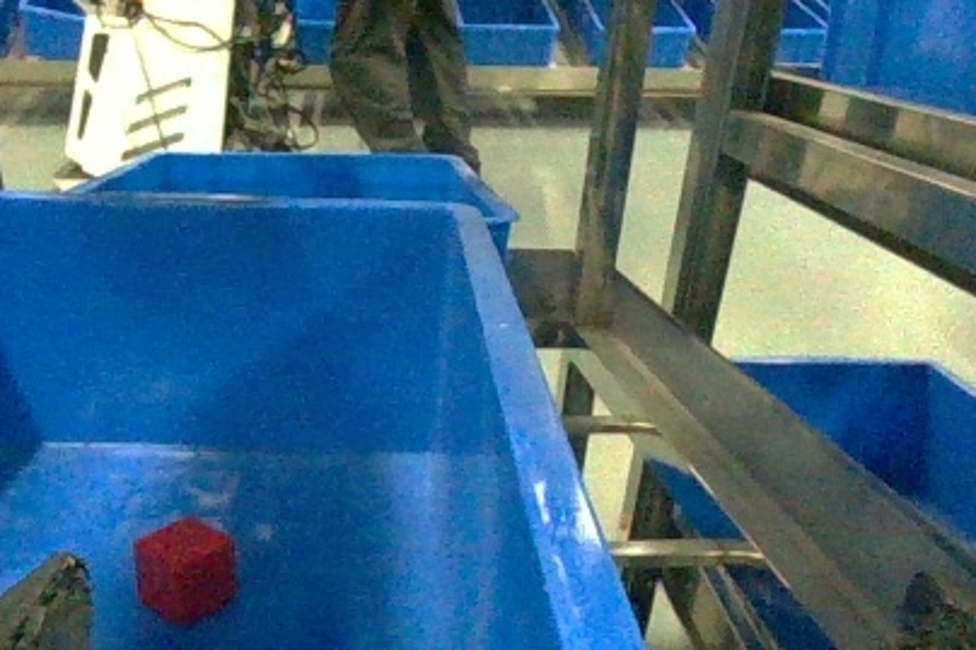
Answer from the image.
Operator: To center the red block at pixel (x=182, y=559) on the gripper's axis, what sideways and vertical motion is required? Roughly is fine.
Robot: Shift 120 millimetres to the left and 240 millimetres down.
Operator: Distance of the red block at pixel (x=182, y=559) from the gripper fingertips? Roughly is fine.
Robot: I'd put it at 389 millimetres.
